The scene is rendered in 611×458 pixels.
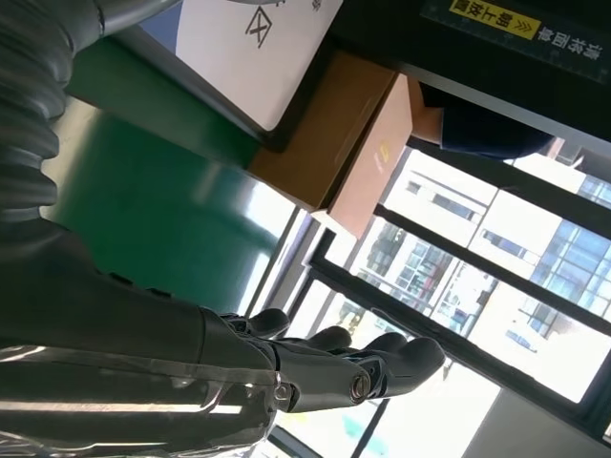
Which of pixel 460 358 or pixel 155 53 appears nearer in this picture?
pixel 155 53

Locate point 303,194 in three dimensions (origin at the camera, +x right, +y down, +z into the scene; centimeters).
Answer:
(-0.2, -4.3, 52.8)

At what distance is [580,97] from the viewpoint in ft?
1.263

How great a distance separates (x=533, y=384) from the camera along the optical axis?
192.3 centimetres

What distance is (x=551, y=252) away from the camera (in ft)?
6.617

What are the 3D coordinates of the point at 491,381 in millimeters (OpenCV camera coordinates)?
(893, 733, 1993)

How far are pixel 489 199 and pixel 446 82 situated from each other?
1926 millimetres

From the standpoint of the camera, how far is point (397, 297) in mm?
2324

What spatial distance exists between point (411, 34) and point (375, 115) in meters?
0.101

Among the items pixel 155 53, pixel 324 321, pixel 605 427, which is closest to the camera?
pixel 155 53

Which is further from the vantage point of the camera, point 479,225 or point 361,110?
point 479,225

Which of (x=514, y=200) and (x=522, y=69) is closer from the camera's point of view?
(x=522, y=69)

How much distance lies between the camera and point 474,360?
2.063 metres

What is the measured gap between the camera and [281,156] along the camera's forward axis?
54.4 cm

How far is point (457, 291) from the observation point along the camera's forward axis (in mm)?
2183

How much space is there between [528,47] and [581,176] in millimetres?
1976

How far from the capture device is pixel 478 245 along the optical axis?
85.73 inches

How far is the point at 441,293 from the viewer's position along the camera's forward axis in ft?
7.289

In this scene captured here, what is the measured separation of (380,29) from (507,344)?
1973 millimetres

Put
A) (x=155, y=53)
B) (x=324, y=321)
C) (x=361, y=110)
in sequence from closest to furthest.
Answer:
(x=155, y=53) → (x=361, y=110) → (x=324, y=321)

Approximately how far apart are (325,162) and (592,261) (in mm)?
1953

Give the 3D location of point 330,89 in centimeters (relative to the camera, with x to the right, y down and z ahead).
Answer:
(3.2, -17.5, 53.2)

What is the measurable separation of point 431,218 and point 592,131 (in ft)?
6.481
